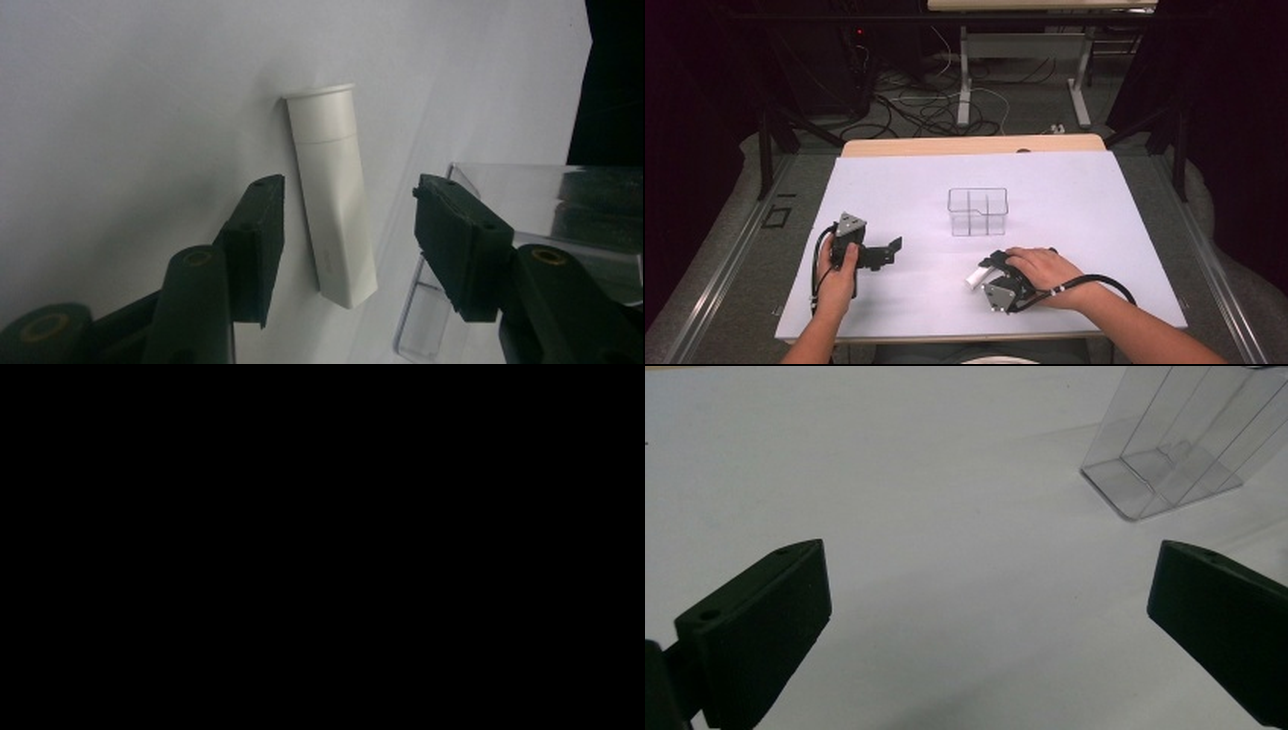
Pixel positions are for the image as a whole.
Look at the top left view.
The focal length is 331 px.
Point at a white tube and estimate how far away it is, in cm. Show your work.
Location: (331, 189)
Edges: (303, 203), (365, 193)
Size in pixels = √((365 − 303)² + (203 − 193)²) = 63 px
Actual size ≈ 2.4 cm
Distance from the camera = focal length × actual size ÷ size in pixels = 331 × 2.4 ÷ 63 = 12.6 cm
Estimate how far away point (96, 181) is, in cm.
9.0
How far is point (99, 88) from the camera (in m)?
0.088
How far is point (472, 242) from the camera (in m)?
0.070
